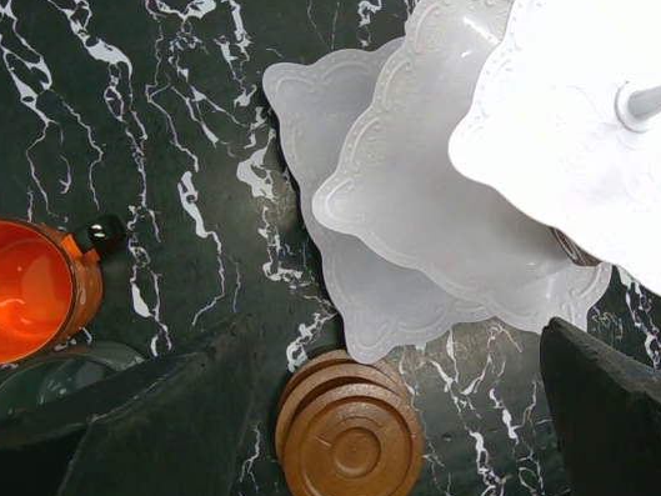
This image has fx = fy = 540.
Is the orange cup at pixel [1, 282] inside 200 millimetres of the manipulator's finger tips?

No

